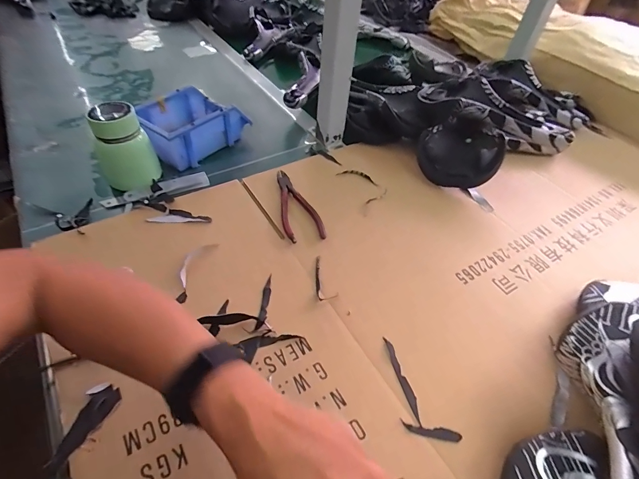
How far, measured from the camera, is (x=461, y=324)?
17.30 inches

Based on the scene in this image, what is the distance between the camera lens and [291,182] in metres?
0.58

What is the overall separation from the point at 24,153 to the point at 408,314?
2.336 ft

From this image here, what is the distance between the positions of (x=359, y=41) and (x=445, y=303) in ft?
3.17

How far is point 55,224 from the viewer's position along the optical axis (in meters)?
0.51

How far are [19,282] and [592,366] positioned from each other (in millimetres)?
506

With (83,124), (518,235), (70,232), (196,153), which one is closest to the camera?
(70,232)

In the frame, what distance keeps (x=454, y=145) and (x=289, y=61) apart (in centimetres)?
52.7

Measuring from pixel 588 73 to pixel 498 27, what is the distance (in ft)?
1.02

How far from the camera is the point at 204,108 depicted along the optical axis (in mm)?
681

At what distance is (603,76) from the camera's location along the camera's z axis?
2.524 ft

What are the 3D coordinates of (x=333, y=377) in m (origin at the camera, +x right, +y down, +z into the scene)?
(0.016, 0.150, 0.384)

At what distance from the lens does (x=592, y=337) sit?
0.37 m

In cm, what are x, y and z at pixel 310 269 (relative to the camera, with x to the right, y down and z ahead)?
(-1.2, 4.0, 47.2)

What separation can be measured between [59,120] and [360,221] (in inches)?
25.43

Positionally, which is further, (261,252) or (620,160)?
(620,160)

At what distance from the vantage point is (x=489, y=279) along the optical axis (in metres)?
0.49

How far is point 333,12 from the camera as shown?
519 mm

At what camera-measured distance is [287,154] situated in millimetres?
651

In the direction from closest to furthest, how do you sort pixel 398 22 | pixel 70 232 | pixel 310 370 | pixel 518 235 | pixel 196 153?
pixel 310 370 → pixel 70 232 → pixel 518 235 → pixel 196 153 → pixel 398 22

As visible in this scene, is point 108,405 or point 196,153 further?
point 196,153

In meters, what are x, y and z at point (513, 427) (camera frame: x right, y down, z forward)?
(0.198, 0.192, 0.359)

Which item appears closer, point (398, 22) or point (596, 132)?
point (596, 132)
